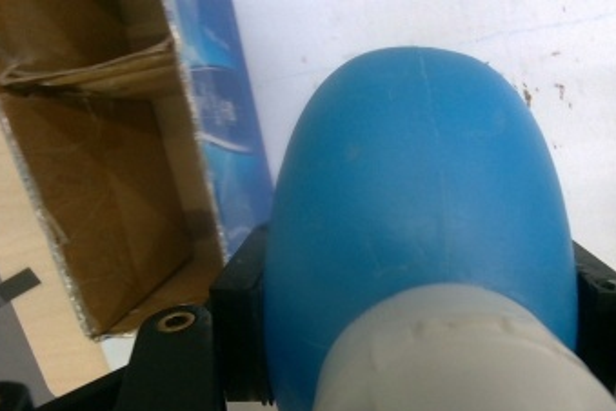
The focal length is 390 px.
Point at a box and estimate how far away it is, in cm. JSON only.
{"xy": [117, 82], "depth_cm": 26.1}
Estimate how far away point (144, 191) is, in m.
0.323
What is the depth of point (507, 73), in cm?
37.6
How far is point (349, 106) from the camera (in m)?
0.077
